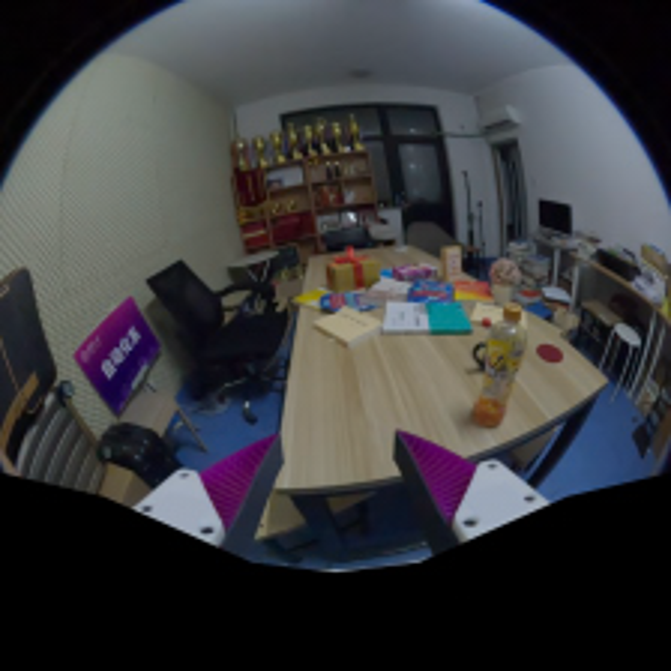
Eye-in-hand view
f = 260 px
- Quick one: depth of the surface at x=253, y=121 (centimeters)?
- 241.6 cm
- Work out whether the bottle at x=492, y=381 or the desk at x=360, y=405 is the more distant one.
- the desk
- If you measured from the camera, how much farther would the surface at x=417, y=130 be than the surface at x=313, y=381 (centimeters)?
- 205.8 cm
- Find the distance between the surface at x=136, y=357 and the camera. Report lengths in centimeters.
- 107.7 cm
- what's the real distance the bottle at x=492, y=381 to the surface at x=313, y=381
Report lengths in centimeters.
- 39.5 cm
